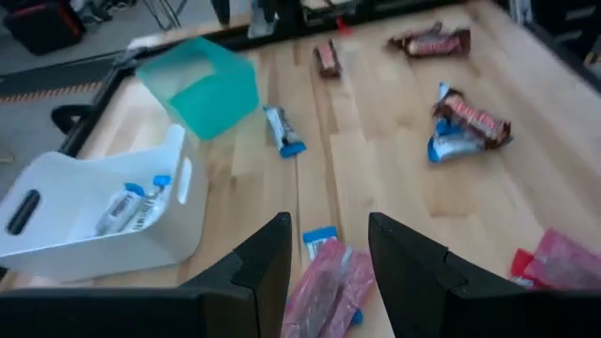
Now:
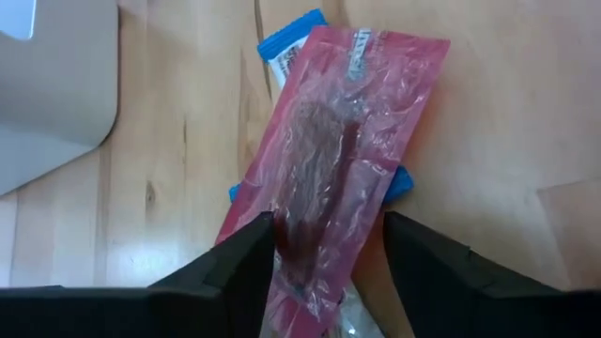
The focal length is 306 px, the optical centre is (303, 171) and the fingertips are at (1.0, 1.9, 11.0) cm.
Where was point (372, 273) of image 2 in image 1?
out of view
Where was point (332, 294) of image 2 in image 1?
out of view
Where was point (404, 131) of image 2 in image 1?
[361, 293]
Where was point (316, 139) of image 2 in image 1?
[325, 289]
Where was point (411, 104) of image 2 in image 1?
[365, 283]
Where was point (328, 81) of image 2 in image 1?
[332, 264]
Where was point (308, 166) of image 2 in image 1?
[319, 300]
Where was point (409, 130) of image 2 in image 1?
[364, 293]
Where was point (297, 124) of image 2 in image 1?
[316, 279]
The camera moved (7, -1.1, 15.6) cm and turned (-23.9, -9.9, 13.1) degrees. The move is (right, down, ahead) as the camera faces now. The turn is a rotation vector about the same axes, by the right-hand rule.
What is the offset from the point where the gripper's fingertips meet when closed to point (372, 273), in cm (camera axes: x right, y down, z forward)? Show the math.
In image 1: out of view, so can't triangulate
Depth ≈ 10.9 cm
Right of the camera = (x - centre x) * depth / focal length = (372 - 303) * 10.9 / 306 = 2.5 cm
Down from the camera = (y - centre y) * depth / focal length = (273 - 171) * 10.9 / 306 = 3.6 cm
From the fingertips = (right, down, depth) - fingertips = (2.5, 3.6, 10.9) - (1.0, 1.9, 11.0) = (1.5, 1.7, -0.1) cm
Between the fingers? maybe
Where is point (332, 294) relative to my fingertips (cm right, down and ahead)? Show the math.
In image 1: out of view, so can't triangulate
Depth ≈ 10.0 cm
Right of the camera = (x - centre x) * depth / focal length = (332 - 303) * 10.0 / 306 = 0.9 cm
Down from the camera = (y - centre y) * depth / focal length = (294 - 171) * 10.0 / 306 = 4.0 cm
From the fingertips = (right, down, depth) - fingertips = (0.9, 4.0, 10.0) - (1.0, 1.9, 11.0) = (-0.1, 2.1, -1.0) cm
Between the fingers? maybe
